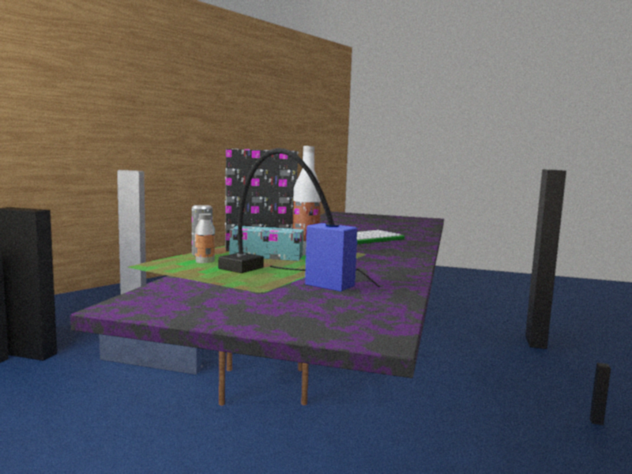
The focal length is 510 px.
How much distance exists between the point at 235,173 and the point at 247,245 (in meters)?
0.211

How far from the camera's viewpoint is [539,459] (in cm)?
201.0

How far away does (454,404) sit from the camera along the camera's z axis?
8.014 feet

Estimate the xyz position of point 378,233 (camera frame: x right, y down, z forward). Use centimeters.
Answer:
(21.9, -1.2, 179.1)

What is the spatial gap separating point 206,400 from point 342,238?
1645mm

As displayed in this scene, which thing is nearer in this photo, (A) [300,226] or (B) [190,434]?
(A) [300,226]

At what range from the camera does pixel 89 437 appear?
2.057 metres

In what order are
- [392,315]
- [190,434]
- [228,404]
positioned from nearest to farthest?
[392,315] → [190,434] → [228,404]

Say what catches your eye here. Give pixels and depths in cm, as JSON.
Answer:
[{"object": "box", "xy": [263, 190], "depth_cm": 145.0}, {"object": "bottle", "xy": [205, 239], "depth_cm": 128.2}]

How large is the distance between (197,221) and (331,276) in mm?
457

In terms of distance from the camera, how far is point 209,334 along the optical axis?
0.800 meters

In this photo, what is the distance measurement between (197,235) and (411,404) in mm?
1574

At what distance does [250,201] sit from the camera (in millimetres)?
1447

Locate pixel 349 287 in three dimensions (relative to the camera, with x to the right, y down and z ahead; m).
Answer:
(0.071, 0.108, 1.092)

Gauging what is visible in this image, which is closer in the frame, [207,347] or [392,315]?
[207,347]

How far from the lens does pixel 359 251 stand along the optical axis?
1526 mm

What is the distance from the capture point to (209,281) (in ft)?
3.641

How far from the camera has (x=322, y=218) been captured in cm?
230.4
